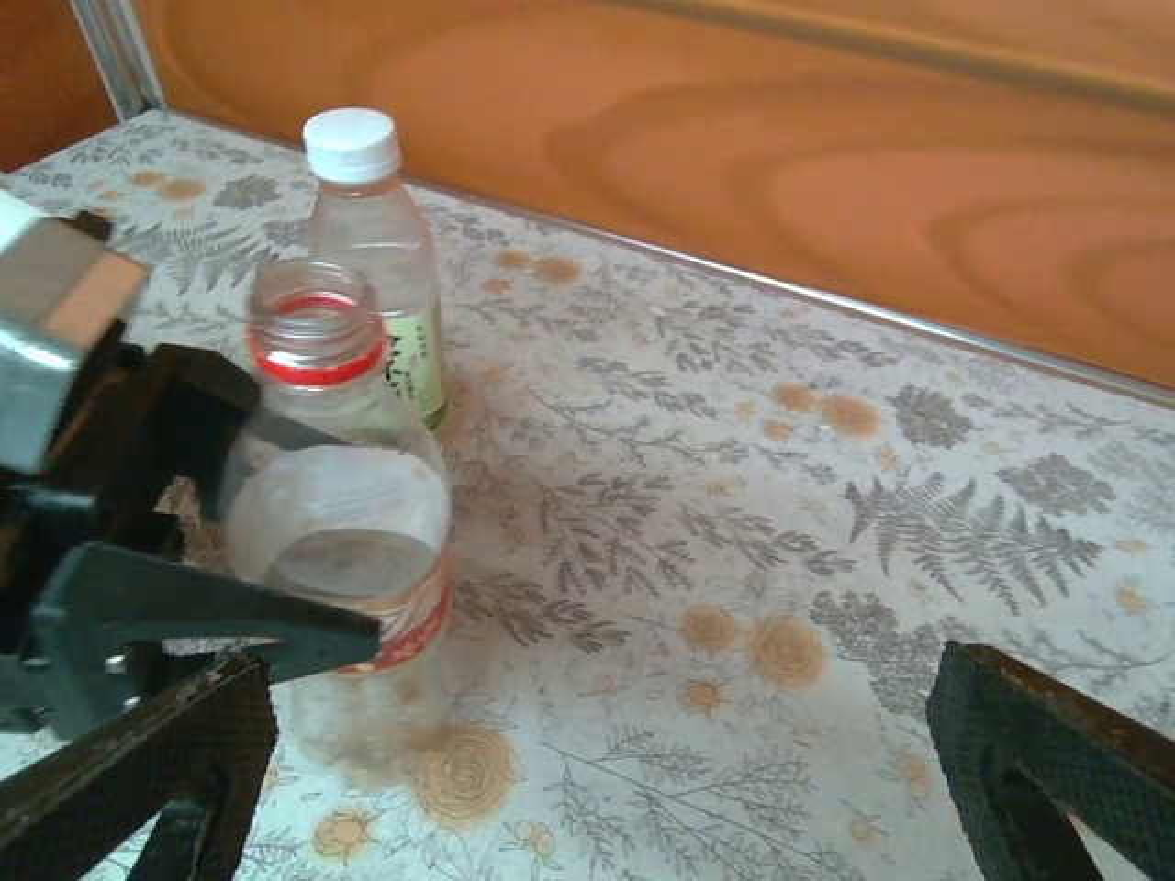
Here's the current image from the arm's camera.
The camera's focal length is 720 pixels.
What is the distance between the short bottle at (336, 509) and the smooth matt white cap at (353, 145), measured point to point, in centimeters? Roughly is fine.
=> 18 cm
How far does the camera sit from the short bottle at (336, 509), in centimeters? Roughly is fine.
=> 20 cm
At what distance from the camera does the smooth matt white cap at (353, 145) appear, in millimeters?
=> 302 mm
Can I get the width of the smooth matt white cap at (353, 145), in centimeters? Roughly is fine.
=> 4 cm
